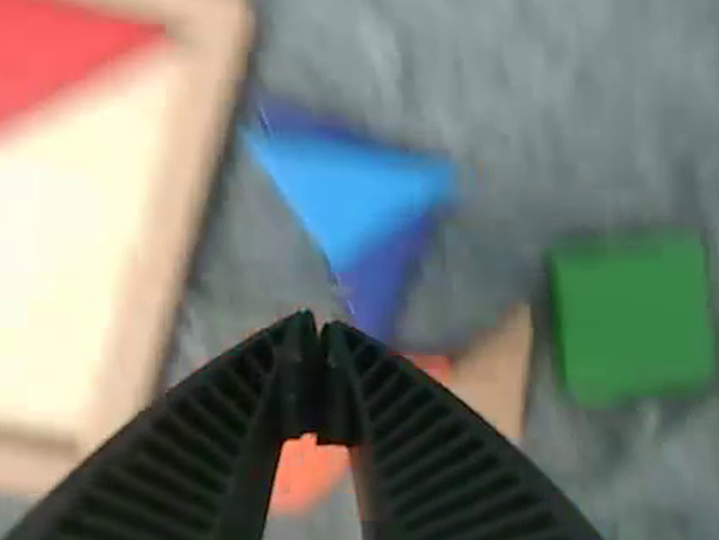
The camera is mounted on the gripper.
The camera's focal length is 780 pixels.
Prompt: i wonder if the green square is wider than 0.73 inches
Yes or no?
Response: Yes

